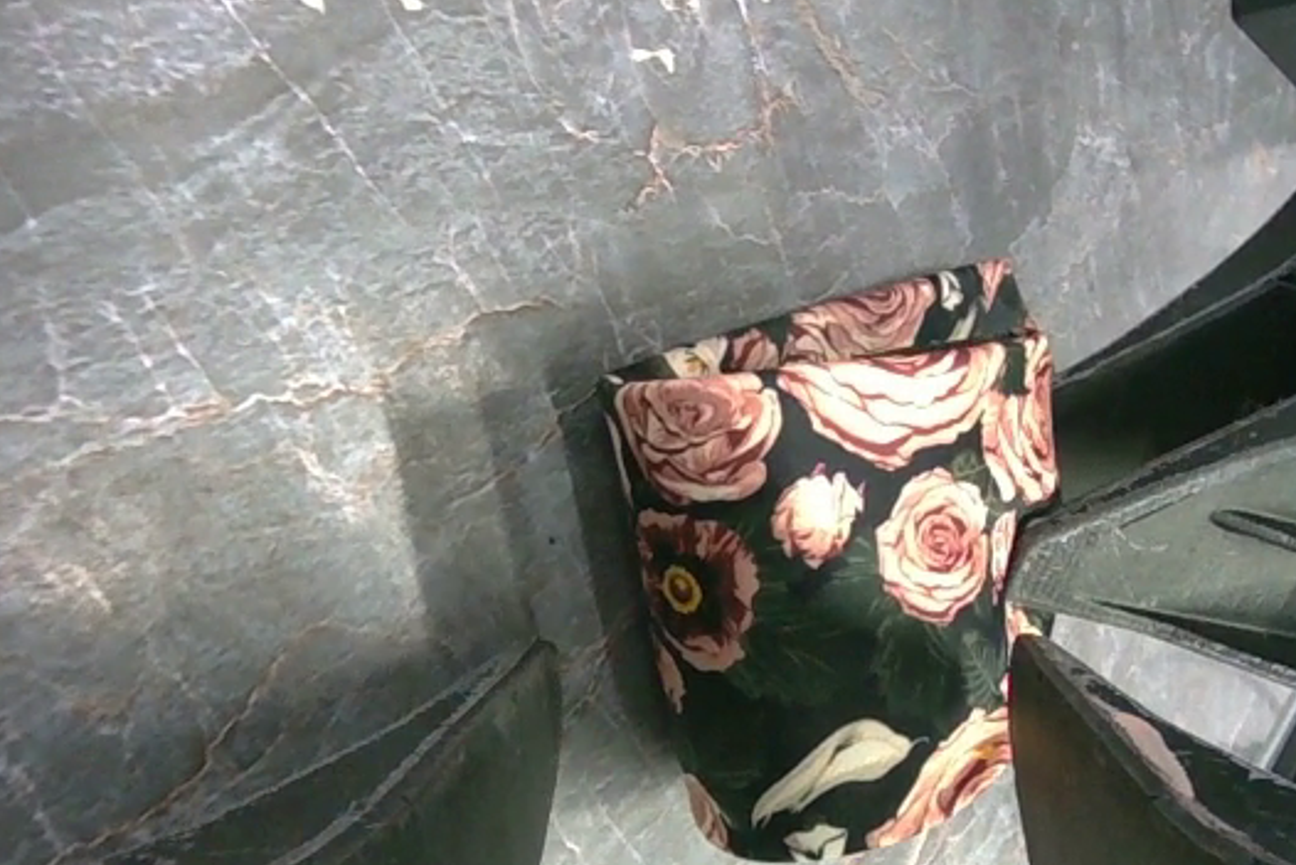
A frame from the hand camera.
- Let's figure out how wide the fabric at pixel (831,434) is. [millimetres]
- Roughly 53 millimetres
